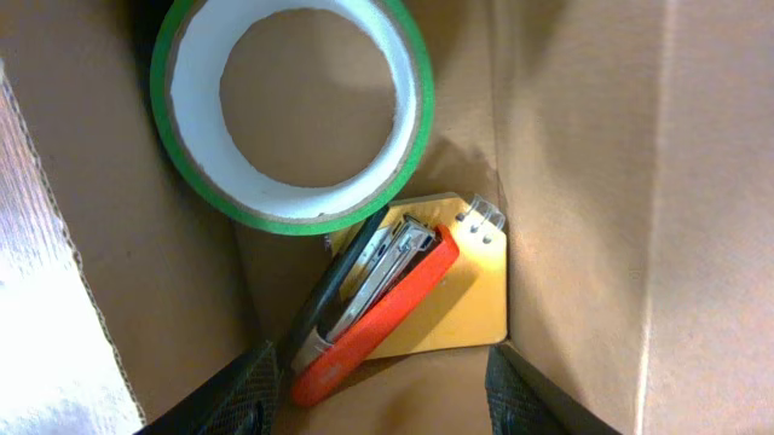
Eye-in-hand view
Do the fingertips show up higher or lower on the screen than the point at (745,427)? higher
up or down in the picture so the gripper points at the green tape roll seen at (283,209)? up
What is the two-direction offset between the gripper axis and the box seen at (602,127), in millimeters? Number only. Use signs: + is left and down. [-62, -48]
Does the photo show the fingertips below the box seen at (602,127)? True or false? true
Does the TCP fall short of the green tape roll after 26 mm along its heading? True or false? true
